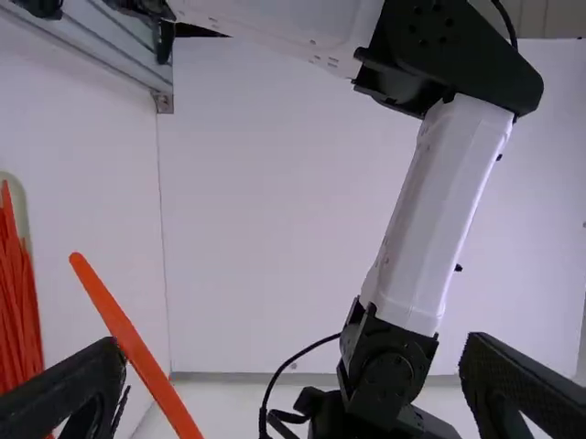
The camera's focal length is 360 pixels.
The distance from the camera to the surface at 111,265 exceeds that to the surface at 34,250 by 6.9 in.
The estimated distance from the surface at 34,250 to the surface at 338,349 is 26.7 in.
Behind the surface at 474,105, at a greater camera distance, sits the surface at 9,109, by 4.8 in.
The surface at 184,265 is more remote from the camera than the surface at 59,161 by 14.8 in.
The range from the camera to the surface at 338,349 is 34.5 in.
A string stretched from the surface at 184,265 to the surface at 9,109 would measure 20.0 in.
The estimated distance from the surface at 111,265 to the surface at 59,161 is 7.9 in.
